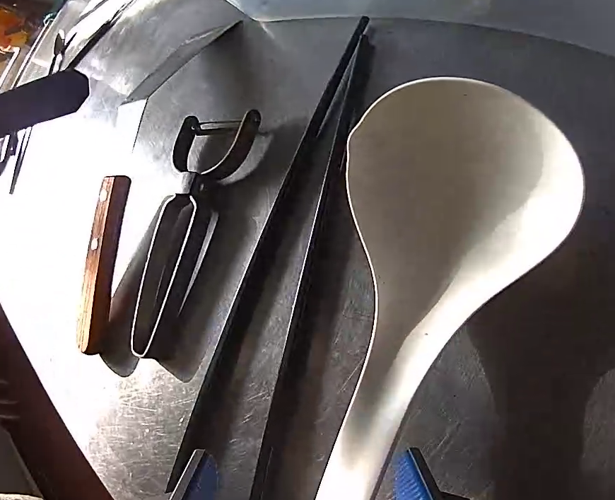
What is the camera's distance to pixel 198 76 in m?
0.23

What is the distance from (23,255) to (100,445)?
0.21m

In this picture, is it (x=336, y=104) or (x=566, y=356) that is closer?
(x=566, y=356)

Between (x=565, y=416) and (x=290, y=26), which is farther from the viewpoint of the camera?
(x=290, y=26)

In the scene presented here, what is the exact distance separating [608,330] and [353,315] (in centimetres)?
8.4

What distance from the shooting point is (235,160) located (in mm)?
178

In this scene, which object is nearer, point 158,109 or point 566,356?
point 566,356

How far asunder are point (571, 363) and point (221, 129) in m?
0.17

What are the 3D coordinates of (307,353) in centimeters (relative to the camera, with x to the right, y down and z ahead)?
(0.0, 3.6, 15.0)

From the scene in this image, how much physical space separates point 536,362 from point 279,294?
92 mm

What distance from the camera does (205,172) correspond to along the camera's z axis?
0.18 m

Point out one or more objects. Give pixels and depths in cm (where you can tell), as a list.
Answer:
- wooden-handled utensil (102,261): 19.9 cm
- white rice paddle (444,212)
- metal peeler (190,226): 17.9 cm

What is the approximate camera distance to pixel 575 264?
0.11m

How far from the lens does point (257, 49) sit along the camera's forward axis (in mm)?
206

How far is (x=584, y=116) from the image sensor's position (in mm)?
124

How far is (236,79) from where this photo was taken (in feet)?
0.68

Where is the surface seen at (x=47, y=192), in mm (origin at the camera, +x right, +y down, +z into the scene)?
(-212, -58, 314)

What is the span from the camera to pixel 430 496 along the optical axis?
8.5cm
